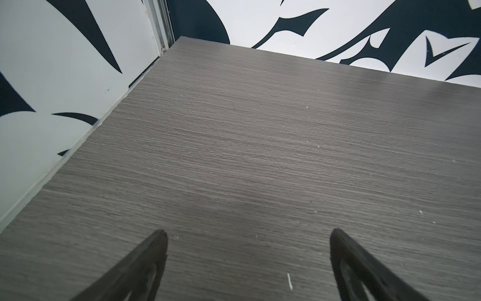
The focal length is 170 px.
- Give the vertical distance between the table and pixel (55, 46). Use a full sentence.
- Relative to the table, the height of pixel (55, 46) is 5.7cm.
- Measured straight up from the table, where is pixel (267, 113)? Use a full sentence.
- Relative to the table, the height of pixel (267, 113) is 0.0cm.
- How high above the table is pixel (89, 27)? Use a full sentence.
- Pixel (89, 27) is 6.1cm above the table.
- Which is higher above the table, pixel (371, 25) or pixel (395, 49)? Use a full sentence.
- Of pixel (371, 25) and pixel (395, 49), pixel (371, 25) is higher.
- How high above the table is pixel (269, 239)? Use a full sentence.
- Relative to the table, the height of pixel (269, 239) is 0.0cm.
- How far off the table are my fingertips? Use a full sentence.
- To bring its tips level with the table, the hand must descend 6.2cm.
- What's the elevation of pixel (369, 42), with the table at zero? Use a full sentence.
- Relative to the table, the height of pixel (369, 42) is 3.7cm.
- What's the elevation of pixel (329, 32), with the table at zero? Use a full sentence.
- Relative to the table, the height of pixel (329, 32) is 4.3cm.
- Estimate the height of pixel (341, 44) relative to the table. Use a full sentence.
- Pixel (341, 44) is 2.5cm above the table.
